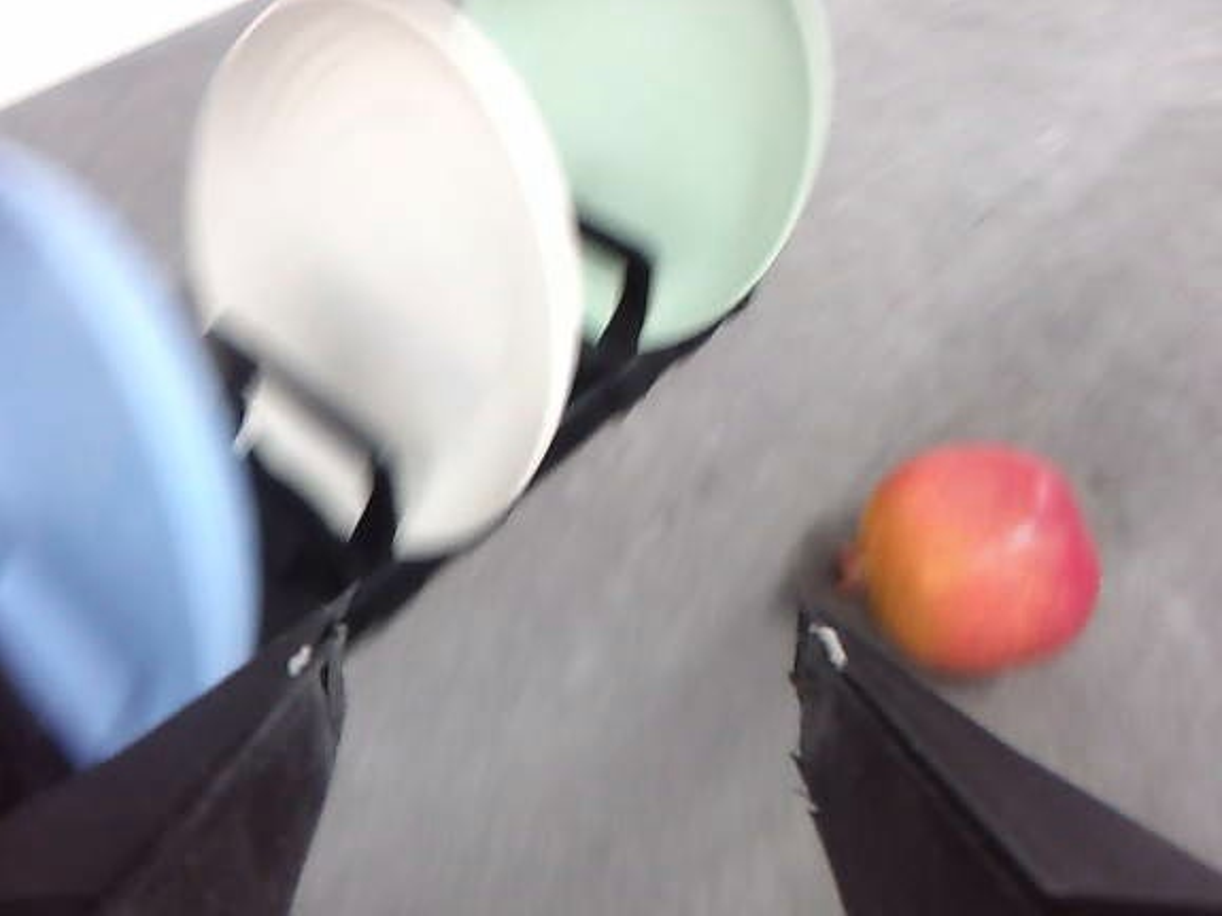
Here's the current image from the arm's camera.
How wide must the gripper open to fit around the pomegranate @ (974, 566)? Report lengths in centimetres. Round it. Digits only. 8
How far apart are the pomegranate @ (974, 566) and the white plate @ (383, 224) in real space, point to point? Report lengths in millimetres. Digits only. 249
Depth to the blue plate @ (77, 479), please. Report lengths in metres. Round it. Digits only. 0.34
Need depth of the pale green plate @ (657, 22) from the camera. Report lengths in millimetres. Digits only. 440
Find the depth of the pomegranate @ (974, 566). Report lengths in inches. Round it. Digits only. 13
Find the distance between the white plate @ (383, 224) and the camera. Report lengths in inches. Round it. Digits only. 15
